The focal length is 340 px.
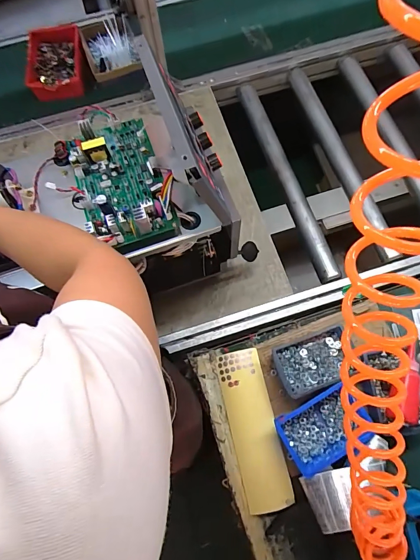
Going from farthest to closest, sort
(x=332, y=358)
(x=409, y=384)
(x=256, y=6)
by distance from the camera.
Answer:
(x=256, y=6), (x=332, y=358), (x=409, y=384)

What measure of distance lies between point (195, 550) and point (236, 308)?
3.365 ft

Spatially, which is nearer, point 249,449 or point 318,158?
point 249,449

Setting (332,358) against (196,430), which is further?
(332,358)

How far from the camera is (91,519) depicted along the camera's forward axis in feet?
0.359

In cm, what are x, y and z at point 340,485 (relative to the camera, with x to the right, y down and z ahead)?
(20.2, 31.8, 52.1)

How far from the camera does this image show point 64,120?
2.900 ft

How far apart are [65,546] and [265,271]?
25.93 inches

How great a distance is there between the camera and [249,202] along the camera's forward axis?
0.810 meters

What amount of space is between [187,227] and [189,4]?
938 millimetres

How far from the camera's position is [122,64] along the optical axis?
93.8 centimetres

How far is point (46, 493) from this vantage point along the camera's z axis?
0.108 meters

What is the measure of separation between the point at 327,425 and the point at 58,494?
59.8 cm

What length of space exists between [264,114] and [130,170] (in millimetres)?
629

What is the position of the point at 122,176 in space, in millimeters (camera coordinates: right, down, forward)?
(-132, -156, 507)

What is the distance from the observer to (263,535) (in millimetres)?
572

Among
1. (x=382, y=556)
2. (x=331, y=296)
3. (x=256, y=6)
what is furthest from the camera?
(x=256, y=6)

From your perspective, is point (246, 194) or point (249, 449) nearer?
point (249, 449)

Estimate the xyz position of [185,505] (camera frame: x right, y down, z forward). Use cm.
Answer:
(-9.2, 84.8, 126.3)

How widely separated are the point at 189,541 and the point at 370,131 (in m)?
1.446

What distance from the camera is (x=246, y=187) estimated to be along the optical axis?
2.717ft

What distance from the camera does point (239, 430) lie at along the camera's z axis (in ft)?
2.032

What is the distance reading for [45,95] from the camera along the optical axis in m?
0.893
